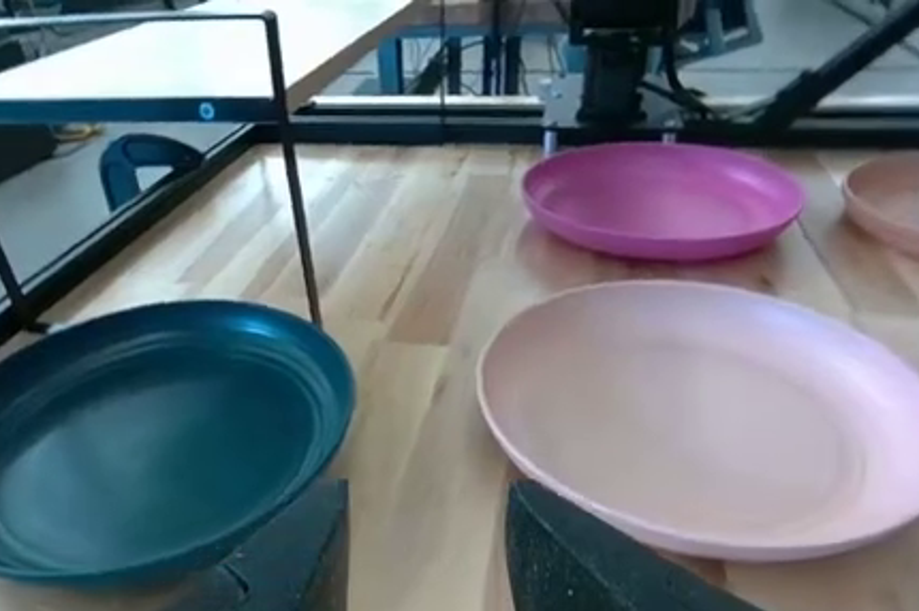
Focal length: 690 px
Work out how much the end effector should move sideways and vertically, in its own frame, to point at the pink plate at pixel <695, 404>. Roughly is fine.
15 cm right and 7 cm down
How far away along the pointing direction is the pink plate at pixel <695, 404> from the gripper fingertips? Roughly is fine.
22 cm
